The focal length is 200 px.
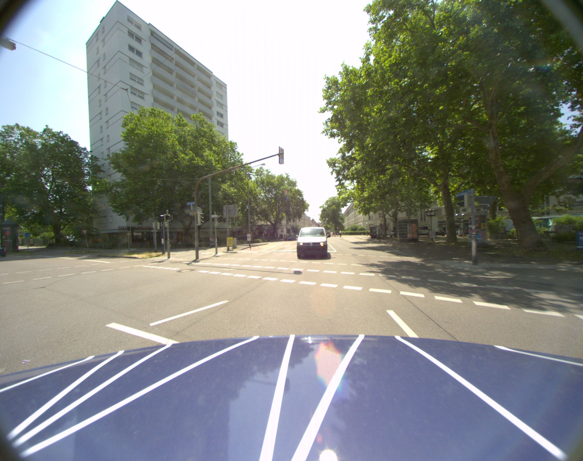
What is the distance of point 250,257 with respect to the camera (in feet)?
49.8

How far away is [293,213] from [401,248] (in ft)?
129

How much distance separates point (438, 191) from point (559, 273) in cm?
2053

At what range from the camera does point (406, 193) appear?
3395 cm

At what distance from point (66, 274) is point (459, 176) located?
30696mm

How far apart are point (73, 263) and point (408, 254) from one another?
78.1ft

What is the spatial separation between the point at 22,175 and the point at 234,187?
113 ft

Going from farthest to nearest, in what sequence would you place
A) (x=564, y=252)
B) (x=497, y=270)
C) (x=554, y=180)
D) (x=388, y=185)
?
(x=388, y=185), (x=554, y=180), (x=564, y=252), (x=497, y=270)

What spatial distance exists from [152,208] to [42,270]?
51.7 feet

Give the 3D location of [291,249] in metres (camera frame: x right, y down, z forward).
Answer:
(-0.10, 1.69, 20.48)

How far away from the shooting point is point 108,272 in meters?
10.5

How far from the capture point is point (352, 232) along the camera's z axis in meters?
67.4

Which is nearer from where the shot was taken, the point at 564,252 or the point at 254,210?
the point at 564,252

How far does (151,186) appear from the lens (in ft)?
84.2

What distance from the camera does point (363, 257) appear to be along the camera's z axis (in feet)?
43.2

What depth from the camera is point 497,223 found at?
22701 millimetres

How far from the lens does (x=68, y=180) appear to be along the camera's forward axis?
1441 inches

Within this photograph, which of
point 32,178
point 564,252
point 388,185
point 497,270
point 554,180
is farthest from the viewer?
point 32,178

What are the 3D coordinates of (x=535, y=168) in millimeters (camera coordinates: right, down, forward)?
(21551, -5676, 18164)

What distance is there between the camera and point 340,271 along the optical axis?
857cm

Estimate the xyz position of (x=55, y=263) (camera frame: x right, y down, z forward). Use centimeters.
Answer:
(-1777, 232, 1536)

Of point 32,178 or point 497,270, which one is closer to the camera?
point 497,270

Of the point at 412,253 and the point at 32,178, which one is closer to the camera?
the point at 412,253
